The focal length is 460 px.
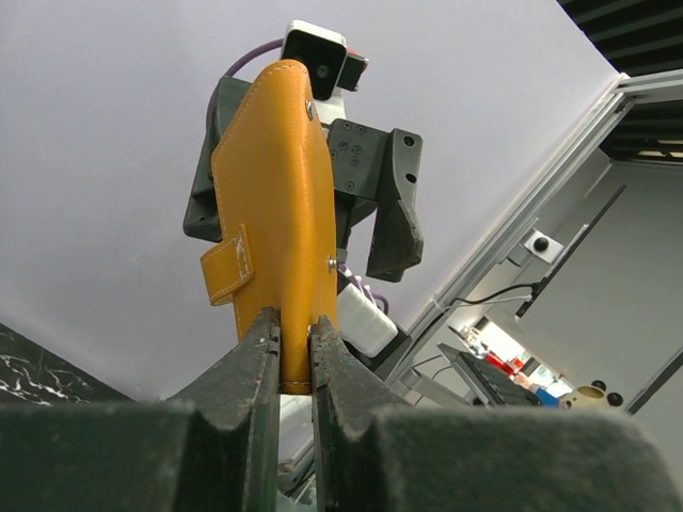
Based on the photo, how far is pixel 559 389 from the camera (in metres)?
3.115

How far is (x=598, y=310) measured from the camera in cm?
328.8

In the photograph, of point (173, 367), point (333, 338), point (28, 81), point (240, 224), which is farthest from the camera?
point (173, 367)

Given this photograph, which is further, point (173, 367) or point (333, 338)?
point (173, 367)

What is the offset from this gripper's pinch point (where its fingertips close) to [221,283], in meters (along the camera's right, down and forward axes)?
(-0.028, -0.009, 0.016)

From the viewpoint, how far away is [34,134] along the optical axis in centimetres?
68.0

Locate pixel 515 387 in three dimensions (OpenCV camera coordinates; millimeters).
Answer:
(358, 273, 980)

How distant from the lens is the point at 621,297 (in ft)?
10.577

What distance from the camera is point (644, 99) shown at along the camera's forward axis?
76.0cm

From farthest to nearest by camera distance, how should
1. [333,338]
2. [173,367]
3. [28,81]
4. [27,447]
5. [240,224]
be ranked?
1. [173,367]
2. [28,81]
3. [240,224]
4. [333,338]
5. [27,447]

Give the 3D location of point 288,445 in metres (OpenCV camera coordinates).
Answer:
(-0.102, 0.364, 0.875)

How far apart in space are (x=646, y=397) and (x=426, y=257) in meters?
2.623

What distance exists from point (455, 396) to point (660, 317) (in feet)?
8.753

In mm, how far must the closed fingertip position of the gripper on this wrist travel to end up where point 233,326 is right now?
690

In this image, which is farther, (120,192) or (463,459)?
(120,192)

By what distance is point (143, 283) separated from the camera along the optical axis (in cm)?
76.2

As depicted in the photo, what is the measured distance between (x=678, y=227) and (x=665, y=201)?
0.283 m

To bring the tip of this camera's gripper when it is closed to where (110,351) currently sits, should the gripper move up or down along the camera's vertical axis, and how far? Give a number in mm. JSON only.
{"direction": "down", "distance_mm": 150}

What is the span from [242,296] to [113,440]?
4.92 inches

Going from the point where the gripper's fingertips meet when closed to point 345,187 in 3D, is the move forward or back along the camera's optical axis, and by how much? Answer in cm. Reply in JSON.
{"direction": "forward", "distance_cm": 15.6}

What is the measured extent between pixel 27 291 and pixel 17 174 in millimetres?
197

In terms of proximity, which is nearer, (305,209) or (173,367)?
(305,209)

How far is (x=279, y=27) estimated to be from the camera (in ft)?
2.292

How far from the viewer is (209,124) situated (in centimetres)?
27.6

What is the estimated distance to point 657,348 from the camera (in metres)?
2.865

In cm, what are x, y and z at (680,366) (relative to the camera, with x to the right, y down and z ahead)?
(189.7, 62.3, 272.9)

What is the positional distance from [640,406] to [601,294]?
2.772 feet
